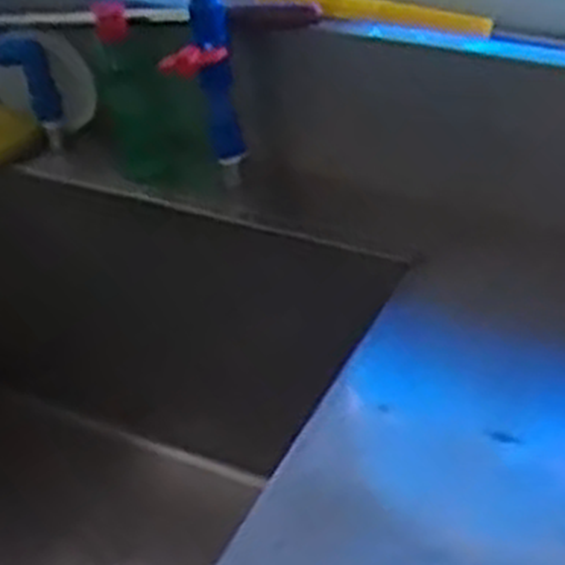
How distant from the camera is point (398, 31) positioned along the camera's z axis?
889mm

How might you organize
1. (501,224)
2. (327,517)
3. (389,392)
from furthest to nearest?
(501,224)
(389,392)
(327,517)

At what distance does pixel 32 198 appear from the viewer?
111.3 cm

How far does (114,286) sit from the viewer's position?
1295 mm

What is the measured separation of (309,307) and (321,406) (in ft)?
2.150

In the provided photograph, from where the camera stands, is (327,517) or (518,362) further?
(518,362)

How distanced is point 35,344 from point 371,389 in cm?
68.7

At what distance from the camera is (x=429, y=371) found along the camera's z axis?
2.604 ft

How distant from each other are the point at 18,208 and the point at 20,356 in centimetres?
30.1

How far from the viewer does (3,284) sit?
1.253m

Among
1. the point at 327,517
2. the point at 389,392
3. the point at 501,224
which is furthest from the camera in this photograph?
the point at 501,224

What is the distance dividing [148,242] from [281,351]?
0.302 m

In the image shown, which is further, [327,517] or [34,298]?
[34,298]

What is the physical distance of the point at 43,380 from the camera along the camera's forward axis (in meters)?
1.405

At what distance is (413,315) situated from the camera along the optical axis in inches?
32.70

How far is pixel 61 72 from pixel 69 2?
0.084 m

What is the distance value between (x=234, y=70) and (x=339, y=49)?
0.090 m

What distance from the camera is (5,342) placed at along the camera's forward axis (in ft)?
4.402

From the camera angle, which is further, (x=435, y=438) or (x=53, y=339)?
(x=53, y=339)

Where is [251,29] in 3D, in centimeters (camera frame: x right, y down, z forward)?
(-2.5, -20.5, 88.2)

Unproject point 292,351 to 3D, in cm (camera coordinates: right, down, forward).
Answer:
(1.4, 9.6, 146.3)

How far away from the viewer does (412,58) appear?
0.904 m

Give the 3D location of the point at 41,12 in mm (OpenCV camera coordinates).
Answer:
(-222, -248, 1006)
